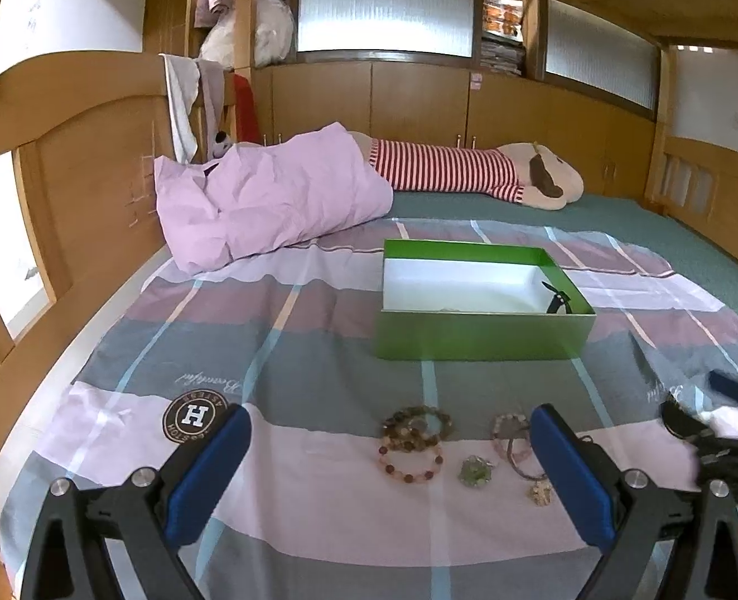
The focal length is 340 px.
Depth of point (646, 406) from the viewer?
31.1 centimetres
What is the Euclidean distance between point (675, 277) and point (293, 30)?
151.9 centimetres
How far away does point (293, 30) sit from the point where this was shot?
101.5 centimetres
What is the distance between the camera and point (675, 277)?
59.3 centimetres
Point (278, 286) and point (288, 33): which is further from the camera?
point (288, 33)
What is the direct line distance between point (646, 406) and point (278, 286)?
57.6 centimetres
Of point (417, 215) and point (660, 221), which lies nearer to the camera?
point (417, 215)
